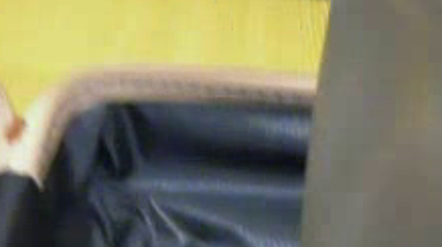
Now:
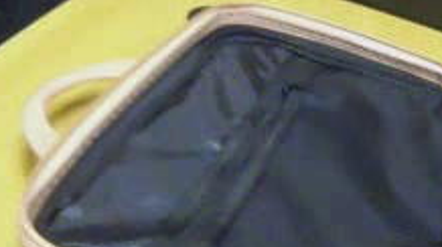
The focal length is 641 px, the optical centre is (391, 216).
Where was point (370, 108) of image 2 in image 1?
out of view
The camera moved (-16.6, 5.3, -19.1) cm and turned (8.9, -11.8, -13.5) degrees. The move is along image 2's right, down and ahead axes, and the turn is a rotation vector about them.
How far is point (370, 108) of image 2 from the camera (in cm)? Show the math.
In image 1: out of view, so can't triangulate
Depth by eye ≈ 44.3 cm
